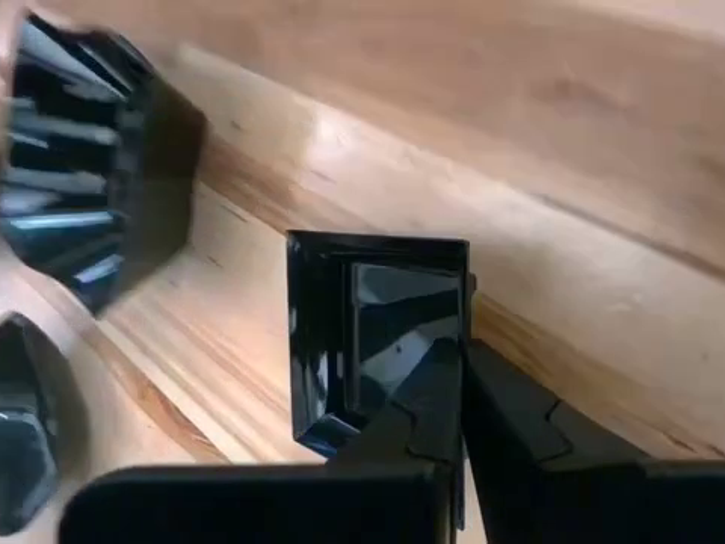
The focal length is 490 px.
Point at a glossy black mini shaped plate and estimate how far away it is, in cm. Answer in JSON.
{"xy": [92, 212], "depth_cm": 17.0}
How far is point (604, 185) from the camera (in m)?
0.112
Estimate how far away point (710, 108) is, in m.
0.101
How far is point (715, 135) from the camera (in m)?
0.101
